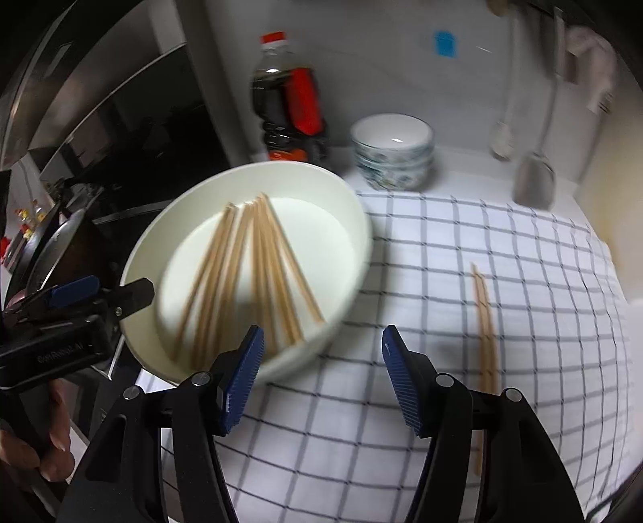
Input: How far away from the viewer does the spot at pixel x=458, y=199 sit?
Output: about 305 millimeters
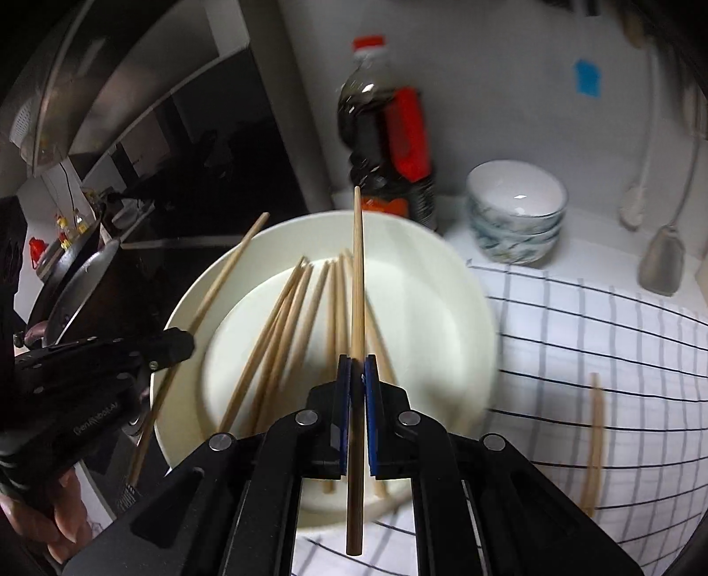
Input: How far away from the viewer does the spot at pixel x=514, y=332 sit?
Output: about 235 millimeters
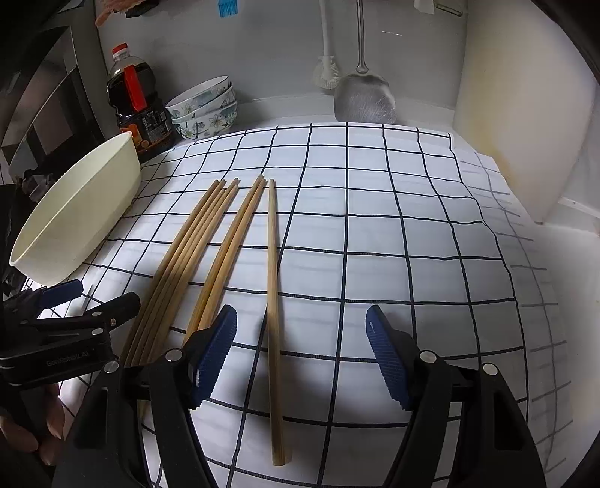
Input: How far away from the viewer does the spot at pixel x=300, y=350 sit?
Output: about 127 millimeters
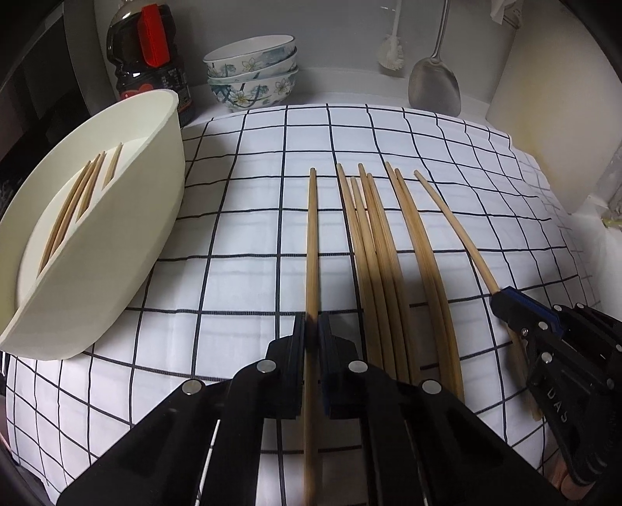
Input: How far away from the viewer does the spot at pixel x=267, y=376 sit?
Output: about 72 millimeters
